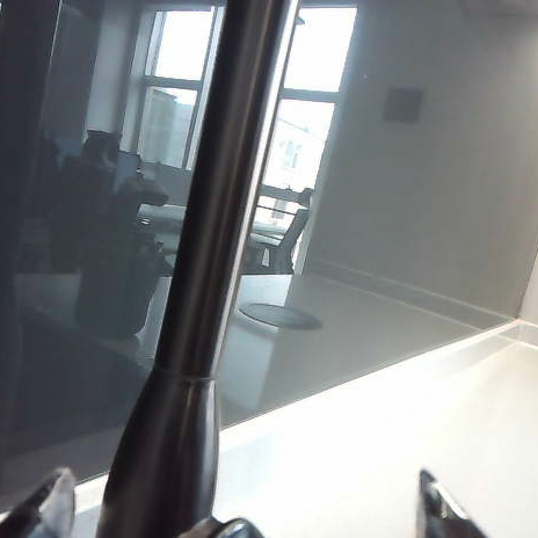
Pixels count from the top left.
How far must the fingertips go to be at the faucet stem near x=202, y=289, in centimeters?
10

